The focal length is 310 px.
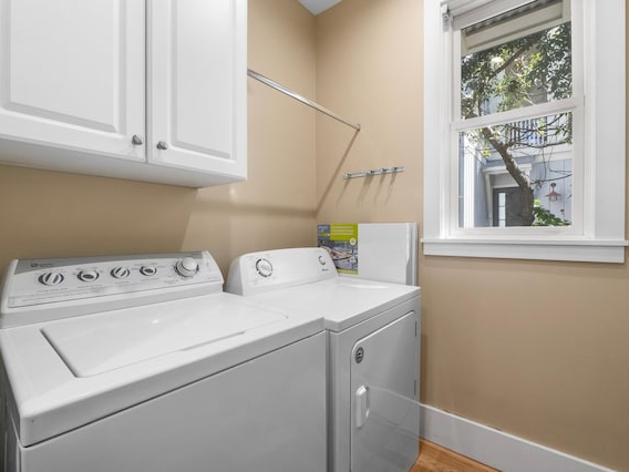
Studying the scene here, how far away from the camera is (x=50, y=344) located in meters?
0.75

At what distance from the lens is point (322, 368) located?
97 cm

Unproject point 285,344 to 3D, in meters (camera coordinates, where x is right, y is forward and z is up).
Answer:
(-0.08, 0.85, -0.30)

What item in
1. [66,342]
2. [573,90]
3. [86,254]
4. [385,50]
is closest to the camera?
[66,342]

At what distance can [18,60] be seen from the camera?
76 cm

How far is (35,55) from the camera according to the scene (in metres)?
0.79

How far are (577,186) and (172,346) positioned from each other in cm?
176

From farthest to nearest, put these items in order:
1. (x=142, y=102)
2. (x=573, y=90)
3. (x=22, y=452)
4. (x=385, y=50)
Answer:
1. (x=385, y=50)
2. (x=573, y=90)
3. (x=142, y=102)
4. (x=22, y=452)

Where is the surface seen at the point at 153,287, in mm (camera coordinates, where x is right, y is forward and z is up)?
(-603, 1157, -193)

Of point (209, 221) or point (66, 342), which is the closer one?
point (66, 342)

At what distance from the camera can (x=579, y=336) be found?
134 cm

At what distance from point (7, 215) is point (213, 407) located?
3.19ft

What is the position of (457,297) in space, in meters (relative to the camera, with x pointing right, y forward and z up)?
(0.78, 1.65, -0.33)

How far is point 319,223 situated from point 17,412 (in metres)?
1.87

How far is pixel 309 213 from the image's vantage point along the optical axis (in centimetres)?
221

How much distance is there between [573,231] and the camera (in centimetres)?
141

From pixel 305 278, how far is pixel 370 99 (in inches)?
47.8

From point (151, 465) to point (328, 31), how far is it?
251 centimetres

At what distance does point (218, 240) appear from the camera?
164cm

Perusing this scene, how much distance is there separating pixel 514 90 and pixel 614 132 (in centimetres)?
51

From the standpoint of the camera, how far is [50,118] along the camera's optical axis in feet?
2.67

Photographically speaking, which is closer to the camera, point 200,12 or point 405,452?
point 200,12

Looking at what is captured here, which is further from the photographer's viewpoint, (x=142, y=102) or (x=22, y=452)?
(x=142, y=102)
